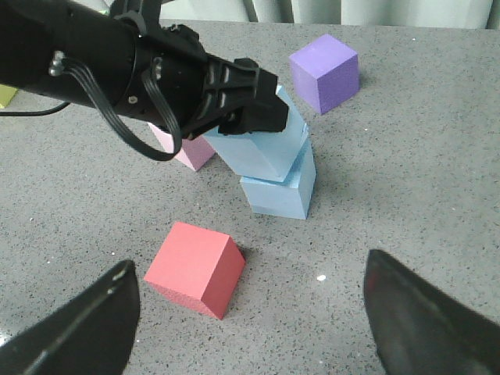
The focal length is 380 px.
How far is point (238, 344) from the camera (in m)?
0.347
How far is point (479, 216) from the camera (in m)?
0.364
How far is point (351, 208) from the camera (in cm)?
40.0
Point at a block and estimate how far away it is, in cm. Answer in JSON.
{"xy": [197, 266], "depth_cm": 33.5}
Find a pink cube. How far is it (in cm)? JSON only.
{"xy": [195, 152], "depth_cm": 46.2}
